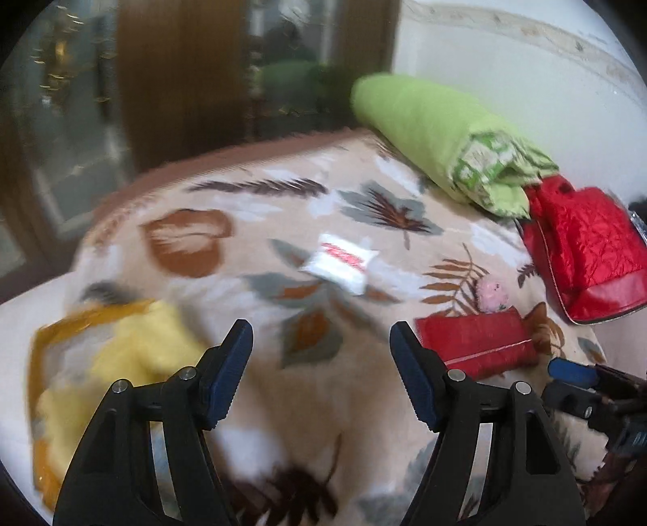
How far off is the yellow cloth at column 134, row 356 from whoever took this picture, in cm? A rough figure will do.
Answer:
14 centimetres.
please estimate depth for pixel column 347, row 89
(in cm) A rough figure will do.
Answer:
Approximately 77 centimetres.
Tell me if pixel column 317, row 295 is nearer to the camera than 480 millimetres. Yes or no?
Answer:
Yes.
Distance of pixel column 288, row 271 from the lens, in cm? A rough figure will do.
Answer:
Maybe 27 centimetres.
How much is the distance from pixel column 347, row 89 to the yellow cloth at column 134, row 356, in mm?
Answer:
Estimated: 995 millimetres.
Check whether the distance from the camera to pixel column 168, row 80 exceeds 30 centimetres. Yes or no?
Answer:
Yes.
